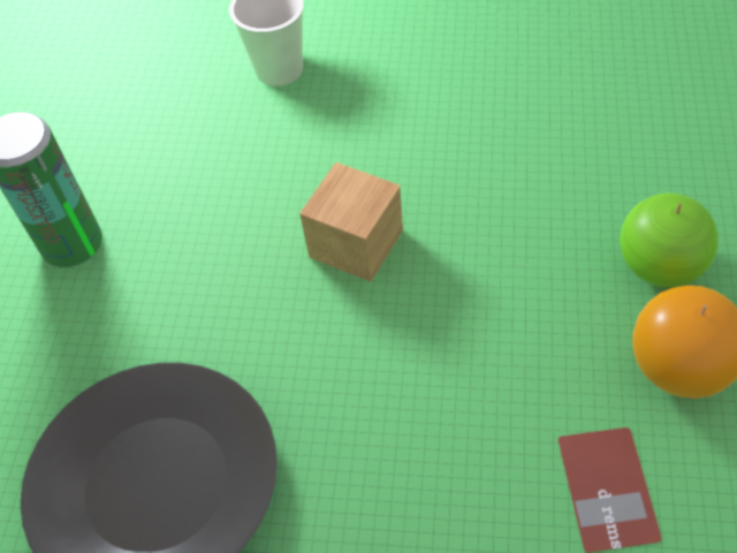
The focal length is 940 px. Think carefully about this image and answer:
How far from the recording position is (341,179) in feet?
2.466

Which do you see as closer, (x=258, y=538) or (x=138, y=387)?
(x=258, y=538)

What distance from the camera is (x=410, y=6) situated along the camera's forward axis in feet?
3.128

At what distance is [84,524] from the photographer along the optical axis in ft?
2.163

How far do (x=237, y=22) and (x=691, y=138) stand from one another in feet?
1.374

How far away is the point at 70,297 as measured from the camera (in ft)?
2.548

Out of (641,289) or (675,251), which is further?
(641,289)

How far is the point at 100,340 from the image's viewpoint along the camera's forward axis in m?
0.751

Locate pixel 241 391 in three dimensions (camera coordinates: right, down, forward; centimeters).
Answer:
(-9.3, 8.4, 69.3)

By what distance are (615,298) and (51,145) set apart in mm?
446

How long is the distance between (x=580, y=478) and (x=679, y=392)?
93 millimetres

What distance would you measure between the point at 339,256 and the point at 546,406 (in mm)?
203

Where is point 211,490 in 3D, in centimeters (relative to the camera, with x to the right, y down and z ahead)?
(-11.1, 15.1, 66.8)

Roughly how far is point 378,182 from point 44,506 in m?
0.341

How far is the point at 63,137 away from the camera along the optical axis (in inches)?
34.66

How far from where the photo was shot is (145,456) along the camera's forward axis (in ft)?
2.253

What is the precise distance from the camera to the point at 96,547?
648 millimetres

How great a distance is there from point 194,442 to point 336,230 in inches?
7.52

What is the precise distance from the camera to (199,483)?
2.204 feet

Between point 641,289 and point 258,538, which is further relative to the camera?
point 641,289

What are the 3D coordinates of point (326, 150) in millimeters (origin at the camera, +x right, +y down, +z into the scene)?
(-38, -114, 849)
